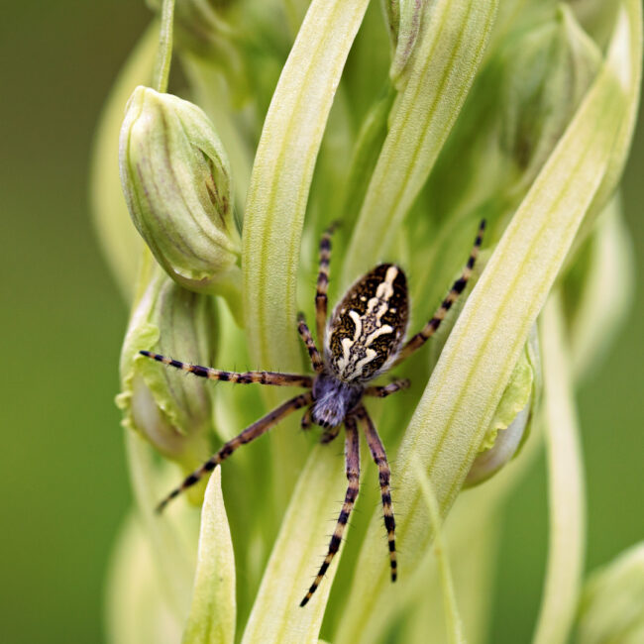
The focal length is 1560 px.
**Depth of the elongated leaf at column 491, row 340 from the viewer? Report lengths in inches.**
3.2

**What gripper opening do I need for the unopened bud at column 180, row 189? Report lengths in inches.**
0.2

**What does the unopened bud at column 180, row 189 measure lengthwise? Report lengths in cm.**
1.1

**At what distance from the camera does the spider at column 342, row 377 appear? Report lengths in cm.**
9.5

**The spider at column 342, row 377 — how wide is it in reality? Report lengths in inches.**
0.6

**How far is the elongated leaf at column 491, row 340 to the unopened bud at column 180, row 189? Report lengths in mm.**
18

